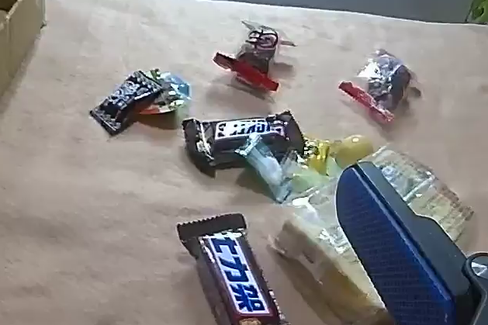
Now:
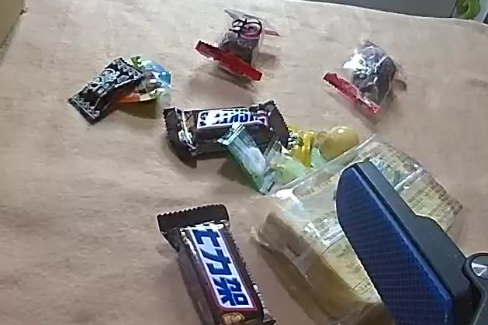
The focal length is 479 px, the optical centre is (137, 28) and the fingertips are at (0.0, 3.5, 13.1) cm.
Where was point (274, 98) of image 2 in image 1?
[290, 108]
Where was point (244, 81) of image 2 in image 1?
[260, 92]
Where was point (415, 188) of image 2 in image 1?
[427, 196]
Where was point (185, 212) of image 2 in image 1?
[204, 222]
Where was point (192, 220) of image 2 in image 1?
[210, 229]
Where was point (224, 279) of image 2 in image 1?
[241, 285]
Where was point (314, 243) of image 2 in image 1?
[328, 250]
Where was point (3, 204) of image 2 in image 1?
[28, 215]
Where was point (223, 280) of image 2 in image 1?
[240, 287]
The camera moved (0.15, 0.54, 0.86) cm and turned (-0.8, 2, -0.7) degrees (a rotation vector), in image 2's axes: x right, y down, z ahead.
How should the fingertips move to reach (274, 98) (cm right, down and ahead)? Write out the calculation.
Same point in image 1: (290, 108)
Lens distortion: small
Without the rotation = (290, 108) rotated by (0.8, -2, 0.7) degrees = (271, 102)
Shift in y = 102 - 98 = 4 px, too small to triangulate
Depth by eye ≈ 35.6 cm
Right of the camera ≈ 10.6 cm
Down from the camera ≈ 5.4 cm
From the fingertips = (right, down, depth) - fingertips = (10.6, 5.4, 35.6) - (0.0, 3.5, 13.1) = (10.6, 1.9, 22.5) cm
Is that point where the fingertips would close? no
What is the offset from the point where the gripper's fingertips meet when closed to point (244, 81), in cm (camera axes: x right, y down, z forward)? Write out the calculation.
Same point in image 1: (260, 92)
Lens distortion: small
Without the rotation = (260, 92) rotated by (0.8, -2, 0.7) degrees = (241, 86)
Shift in y = 86 - 81 = 5 px, too small to triangulate
Depth by eye ≈ 37.0 cm
Right of the camera ≈ 8.4 cm
Down from the camera ≈ 4.2 cm
From the fingertips = (right, down, depth) - fingertips = (8.4, 4.2, 37.0) - (0.0, 3.5, 13.1) = (8.4, 0.7, 23.9) cm
Is that point where the fingertips would close? no
